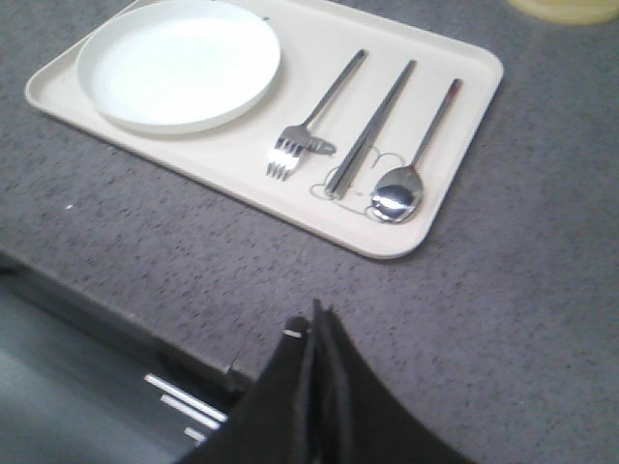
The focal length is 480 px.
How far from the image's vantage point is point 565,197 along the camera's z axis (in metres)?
0.38

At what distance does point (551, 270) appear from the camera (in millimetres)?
340

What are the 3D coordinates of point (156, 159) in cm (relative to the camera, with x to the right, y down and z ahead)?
(-12.1, -5.0, 38.6)

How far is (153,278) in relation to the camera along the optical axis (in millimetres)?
332

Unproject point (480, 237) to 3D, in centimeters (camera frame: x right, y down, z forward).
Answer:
(12.9, 1.2, 35.6)

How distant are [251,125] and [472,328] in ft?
0.80

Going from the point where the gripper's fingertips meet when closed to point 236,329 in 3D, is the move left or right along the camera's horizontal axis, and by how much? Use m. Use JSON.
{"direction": "left", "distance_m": 0.049}

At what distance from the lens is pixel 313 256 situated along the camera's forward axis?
34.4 centimetres

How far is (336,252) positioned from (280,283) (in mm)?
48

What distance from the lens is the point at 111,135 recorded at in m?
0.40

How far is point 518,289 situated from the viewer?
1.086ft

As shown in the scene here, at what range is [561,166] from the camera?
397 mm

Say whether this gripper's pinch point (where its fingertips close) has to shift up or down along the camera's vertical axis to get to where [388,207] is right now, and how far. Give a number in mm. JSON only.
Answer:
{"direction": "up", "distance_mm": 42}

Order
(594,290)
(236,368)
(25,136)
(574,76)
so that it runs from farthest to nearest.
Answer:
(574,76) → (25,136) → (594,290) → (236,368)

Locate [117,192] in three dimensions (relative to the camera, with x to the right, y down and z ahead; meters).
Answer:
(-0.148, -0.022, 0.376)

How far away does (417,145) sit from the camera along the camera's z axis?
0.41 m

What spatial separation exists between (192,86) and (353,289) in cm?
24.7

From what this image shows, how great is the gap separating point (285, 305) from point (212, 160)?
0.473 ft

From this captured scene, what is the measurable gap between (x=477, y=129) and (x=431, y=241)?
13.1 cm

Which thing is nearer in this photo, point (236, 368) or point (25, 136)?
point (236, 368)

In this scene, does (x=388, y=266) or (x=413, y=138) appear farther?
(x=413, y=138)

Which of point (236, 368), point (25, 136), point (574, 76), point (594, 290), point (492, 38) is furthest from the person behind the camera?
point (492, 38)

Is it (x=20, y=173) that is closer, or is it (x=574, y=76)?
(x=20, y=173)

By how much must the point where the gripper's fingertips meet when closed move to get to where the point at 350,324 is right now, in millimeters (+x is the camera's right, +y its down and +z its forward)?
(26, 36, 198)

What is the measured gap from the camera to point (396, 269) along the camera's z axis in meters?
0.34

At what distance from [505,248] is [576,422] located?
0.395 ft

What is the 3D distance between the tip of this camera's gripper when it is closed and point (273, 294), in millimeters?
212
